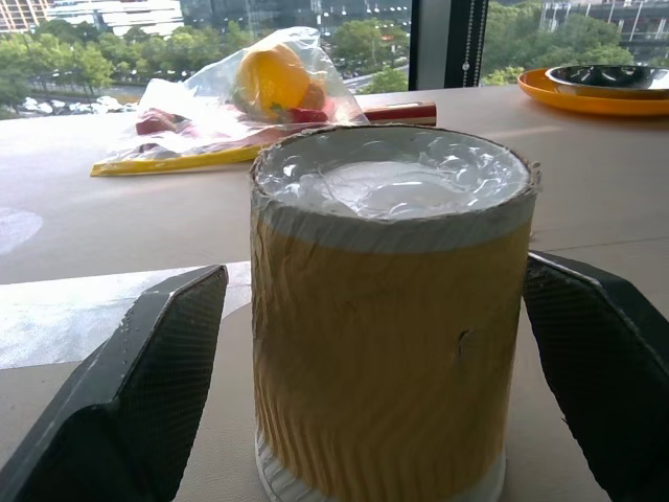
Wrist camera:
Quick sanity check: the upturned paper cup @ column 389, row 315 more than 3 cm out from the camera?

yes

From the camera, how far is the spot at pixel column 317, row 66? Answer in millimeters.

376 mm

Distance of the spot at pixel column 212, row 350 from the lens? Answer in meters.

0.089 m

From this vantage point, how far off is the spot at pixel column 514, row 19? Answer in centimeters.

88.3 cm

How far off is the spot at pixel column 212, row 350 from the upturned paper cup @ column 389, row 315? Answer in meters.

0.042 m

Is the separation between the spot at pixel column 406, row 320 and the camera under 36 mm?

no

